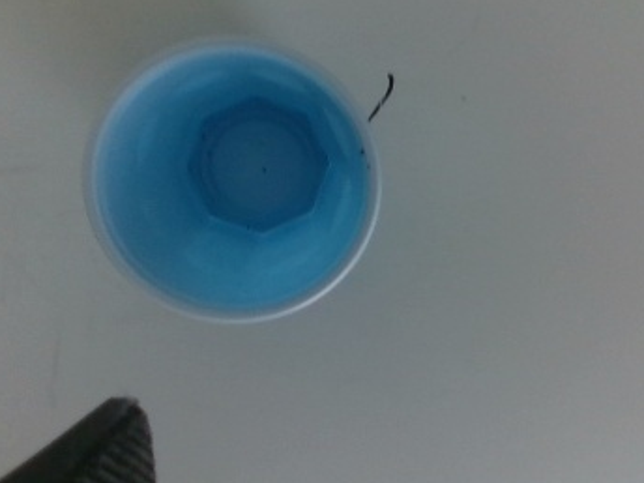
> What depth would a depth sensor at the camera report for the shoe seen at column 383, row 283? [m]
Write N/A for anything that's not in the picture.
N/A
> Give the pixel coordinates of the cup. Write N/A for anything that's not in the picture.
column 236, row 180
